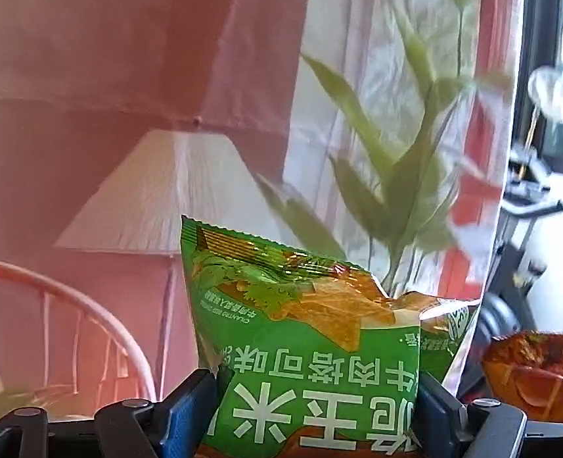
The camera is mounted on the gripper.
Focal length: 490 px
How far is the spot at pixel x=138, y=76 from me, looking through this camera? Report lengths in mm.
413
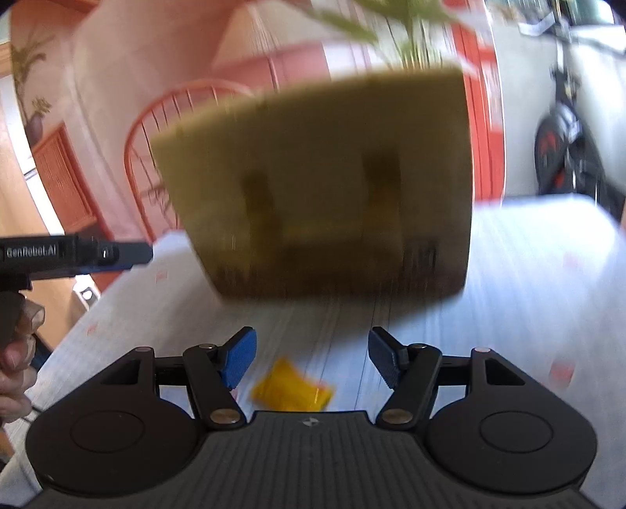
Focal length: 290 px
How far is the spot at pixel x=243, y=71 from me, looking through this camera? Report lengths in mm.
473
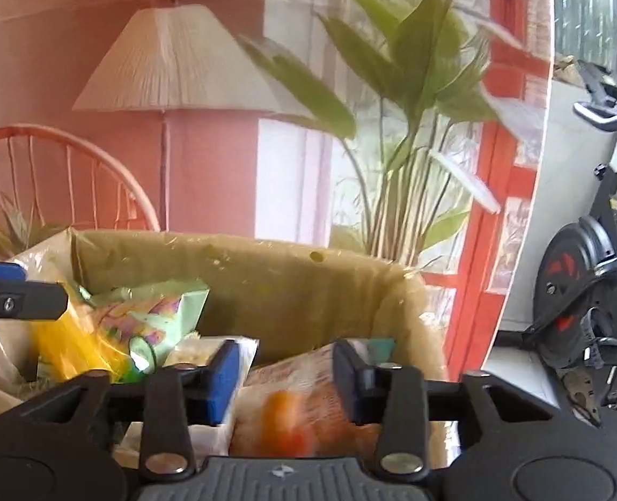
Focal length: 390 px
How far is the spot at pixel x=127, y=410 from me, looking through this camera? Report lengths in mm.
79
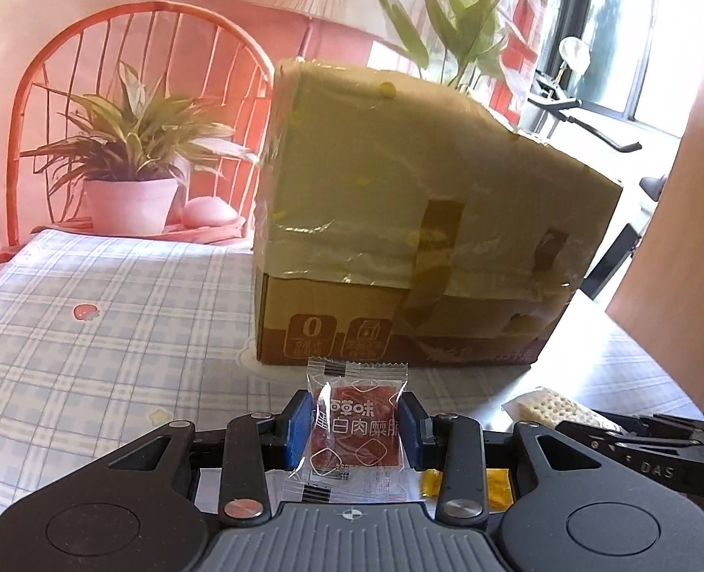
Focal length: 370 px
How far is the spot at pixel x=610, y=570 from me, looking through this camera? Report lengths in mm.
34
